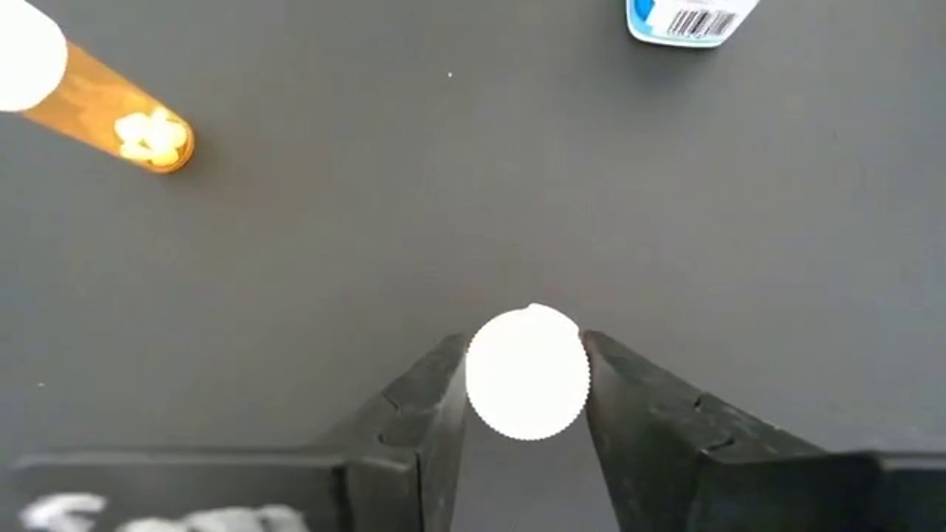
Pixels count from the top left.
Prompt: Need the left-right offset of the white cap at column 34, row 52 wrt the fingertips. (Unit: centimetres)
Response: left: 11.8

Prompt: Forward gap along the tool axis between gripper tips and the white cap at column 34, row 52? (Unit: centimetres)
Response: 3.1

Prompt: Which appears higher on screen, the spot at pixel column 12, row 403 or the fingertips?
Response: the fingertips

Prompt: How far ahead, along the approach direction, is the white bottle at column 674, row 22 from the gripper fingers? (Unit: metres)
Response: 0.075

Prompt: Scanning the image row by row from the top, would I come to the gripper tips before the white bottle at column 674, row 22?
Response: no

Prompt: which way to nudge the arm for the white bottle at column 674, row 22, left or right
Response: right

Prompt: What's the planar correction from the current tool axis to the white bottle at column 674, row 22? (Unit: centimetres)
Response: right: 5.4 and up: 7.6

